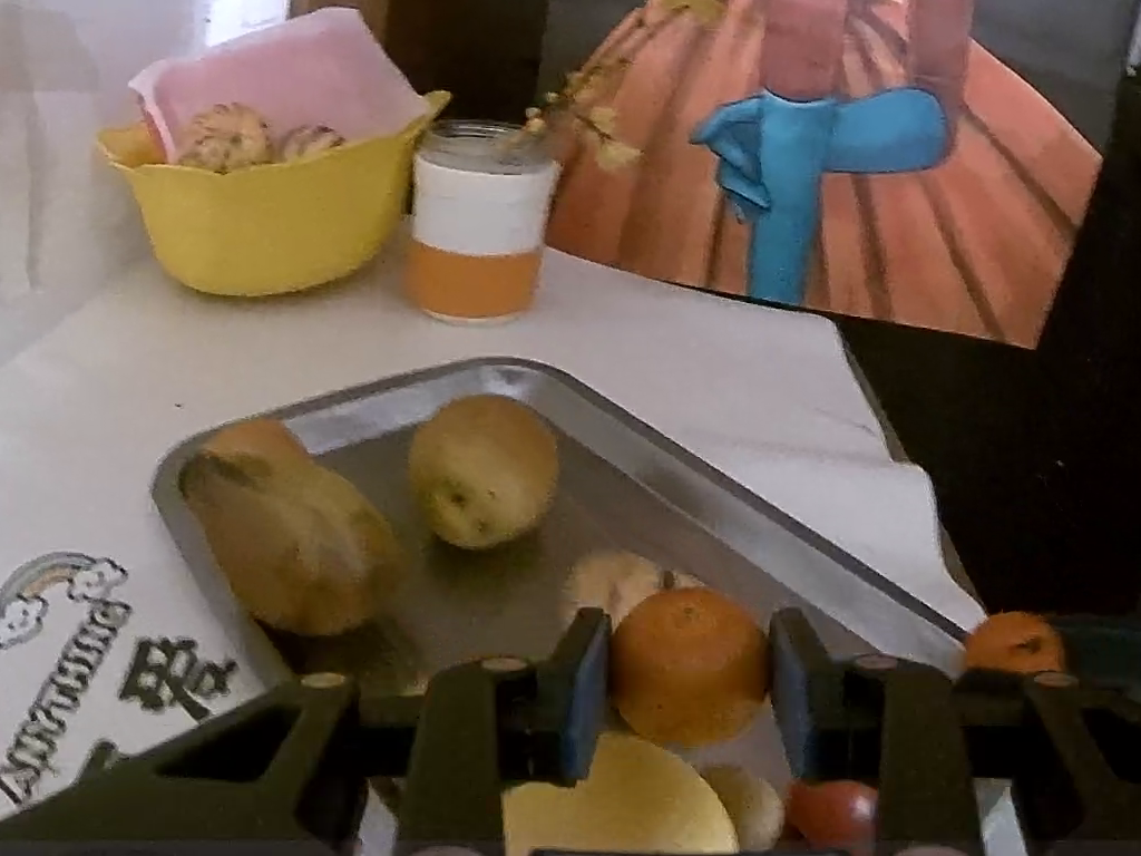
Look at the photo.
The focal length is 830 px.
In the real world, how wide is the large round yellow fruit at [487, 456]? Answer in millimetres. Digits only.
53
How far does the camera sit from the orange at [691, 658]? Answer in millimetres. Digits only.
139
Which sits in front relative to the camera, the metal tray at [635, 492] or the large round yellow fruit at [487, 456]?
large round yellow fruit
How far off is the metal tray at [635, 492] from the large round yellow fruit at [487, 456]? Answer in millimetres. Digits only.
86
